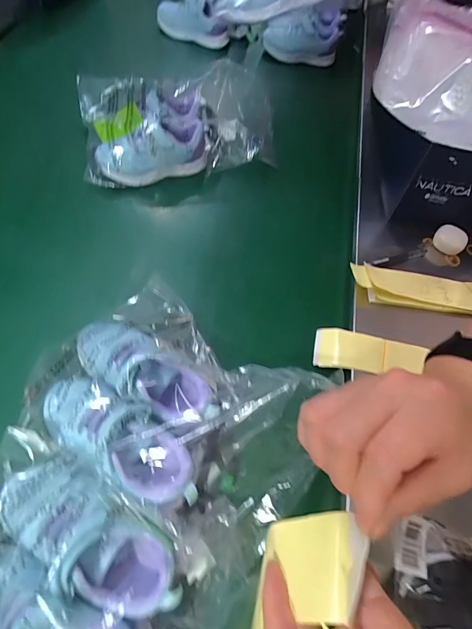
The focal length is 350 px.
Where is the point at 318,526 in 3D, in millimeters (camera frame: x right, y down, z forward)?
(50, 129, 211)

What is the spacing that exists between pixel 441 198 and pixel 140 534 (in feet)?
1.868

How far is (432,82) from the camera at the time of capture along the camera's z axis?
0.597 meters

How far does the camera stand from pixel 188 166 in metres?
0.576

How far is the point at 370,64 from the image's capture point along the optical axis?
80.2 cm

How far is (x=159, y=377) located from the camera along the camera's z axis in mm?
372

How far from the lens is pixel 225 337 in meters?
0.463

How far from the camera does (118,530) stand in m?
0.294

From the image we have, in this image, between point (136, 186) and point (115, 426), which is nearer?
point (115, 426)

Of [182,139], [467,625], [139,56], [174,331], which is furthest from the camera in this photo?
[139,56]

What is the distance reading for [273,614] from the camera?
0.609 feet

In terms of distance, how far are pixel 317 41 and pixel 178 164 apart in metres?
0.478

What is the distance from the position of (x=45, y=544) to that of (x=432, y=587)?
12.74 inches

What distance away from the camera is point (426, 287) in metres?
0.494

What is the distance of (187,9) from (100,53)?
0.272 metres

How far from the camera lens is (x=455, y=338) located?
261 millimetres

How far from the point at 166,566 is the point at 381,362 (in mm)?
318

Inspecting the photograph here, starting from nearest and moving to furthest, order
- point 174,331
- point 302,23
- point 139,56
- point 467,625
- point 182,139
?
point 467,625 → point 174,331 → point 182,139 → point 302,23 → point 139,56

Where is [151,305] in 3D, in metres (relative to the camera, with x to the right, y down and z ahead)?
(-0.112, -0.011, 0.457)

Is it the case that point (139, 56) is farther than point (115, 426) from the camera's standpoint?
Yes

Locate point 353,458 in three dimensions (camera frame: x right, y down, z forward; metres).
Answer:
(0.060, 0.074, 0.179)

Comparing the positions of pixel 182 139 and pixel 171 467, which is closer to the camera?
pixel 171 467

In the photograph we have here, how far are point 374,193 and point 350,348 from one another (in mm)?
377
